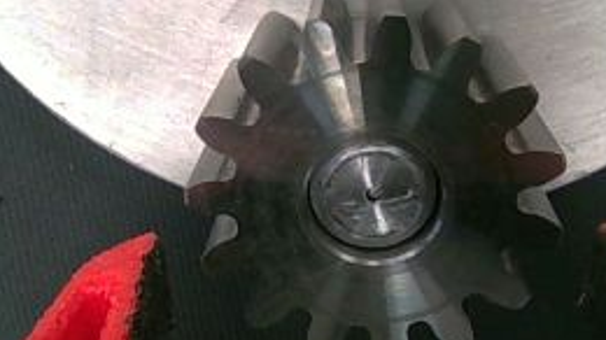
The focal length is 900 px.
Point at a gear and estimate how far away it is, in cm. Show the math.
Position in the image: (378, 161)
Edge pixels: (206, 109), (531, 239)
Size in pixels = sqrt((531 - 206)^2 + (239 - 109)^2) = 350 px
Actual size ≈ 3.8 cm
Depth = focal length * actual size / size in pixels = 900 * 3.8 / 350 = 9.8 cm
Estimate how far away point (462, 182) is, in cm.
9.6
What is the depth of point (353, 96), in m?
0.094
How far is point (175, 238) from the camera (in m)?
0.137
